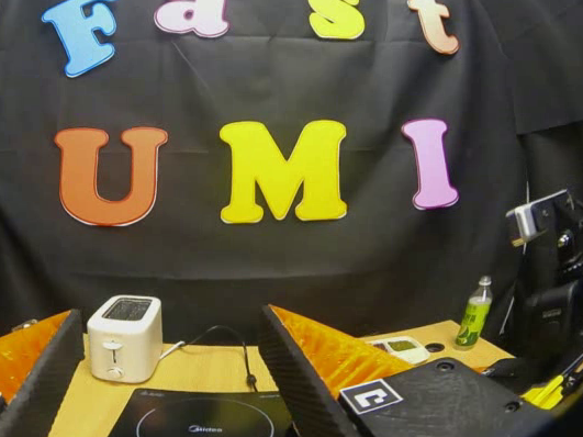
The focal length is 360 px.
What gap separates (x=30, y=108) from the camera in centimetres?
72.8

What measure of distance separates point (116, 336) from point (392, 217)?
742 millimetres

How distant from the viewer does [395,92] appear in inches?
37.74

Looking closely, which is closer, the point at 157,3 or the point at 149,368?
the point at 149,368

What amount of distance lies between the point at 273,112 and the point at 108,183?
1.645 ft

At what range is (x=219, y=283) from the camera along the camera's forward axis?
89.6 centimetres

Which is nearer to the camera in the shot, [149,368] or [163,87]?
[149,368]

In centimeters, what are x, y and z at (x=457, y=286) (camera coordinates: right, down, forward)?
(50.3, 23.7, 94.5)

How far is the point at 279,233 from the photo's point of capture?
3.031 feet

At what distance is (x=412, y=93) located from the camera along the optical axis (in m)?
0.981

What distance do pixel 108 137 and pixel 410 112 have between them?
2.858ft

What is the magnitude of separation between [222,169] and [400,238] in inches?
20.96

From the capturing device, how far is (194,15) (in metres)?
0.842

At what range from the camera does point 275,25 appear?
35.96 inches

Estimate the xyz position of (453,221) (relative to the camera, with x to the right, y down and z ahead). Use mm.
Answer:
(489, 29, 969)

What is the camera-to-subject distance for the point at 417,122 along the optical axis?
96.3 centimetres

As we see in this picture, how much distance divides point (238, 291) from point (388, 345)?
42.3 cm

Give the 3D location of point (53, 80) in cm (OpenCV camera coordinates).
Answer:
(-65.0, -43.3, 74.1)

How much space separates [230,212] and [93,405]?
0.614 m

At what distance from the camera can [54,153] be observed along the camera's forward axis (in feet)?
2.511

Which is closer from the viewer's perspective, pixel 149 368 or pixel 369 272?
pixel 149 368
